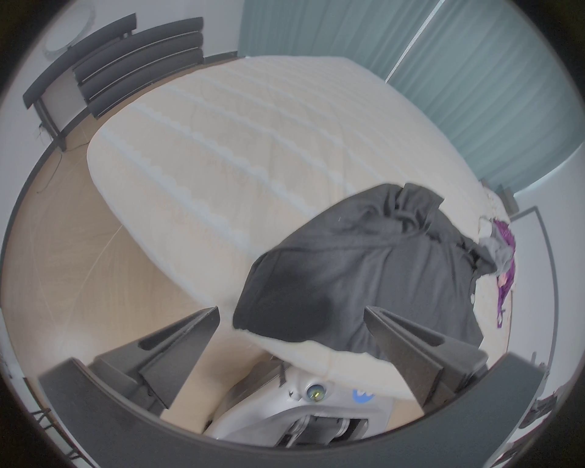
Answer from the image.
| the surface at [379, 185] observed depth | 23.8 cm |
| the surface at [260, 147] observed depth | 20.3 cm |
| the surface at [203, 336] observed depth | 7.2 cm |
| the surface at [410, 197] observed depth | 22.4 cm |
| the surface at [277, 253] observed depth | 15.9 cm |
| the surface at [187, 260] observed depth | 14.2 cm |
